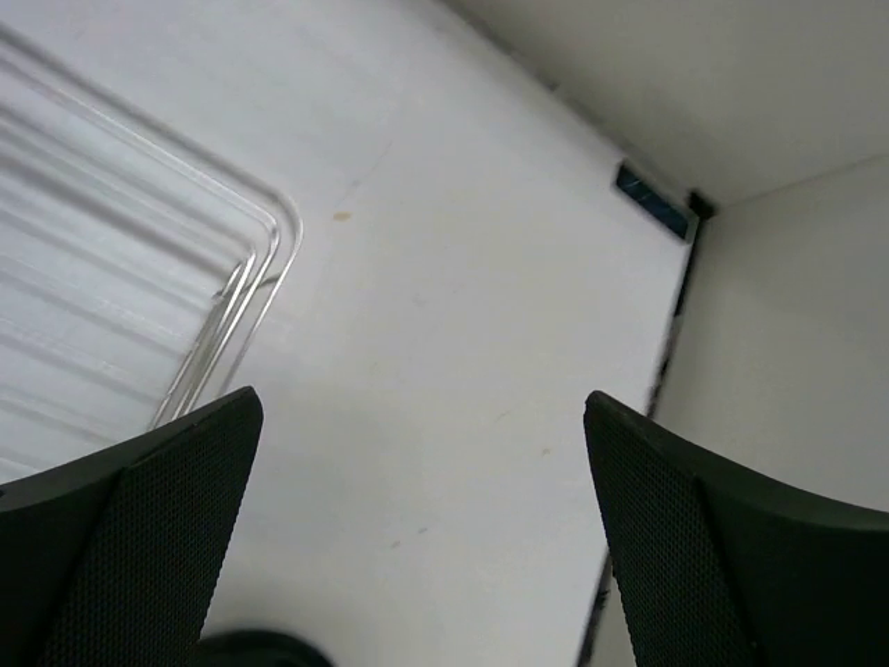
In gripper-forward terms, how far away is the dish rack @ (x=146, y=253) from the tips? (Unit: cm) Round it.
16

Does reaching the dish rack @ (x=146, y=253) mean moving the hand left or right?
left

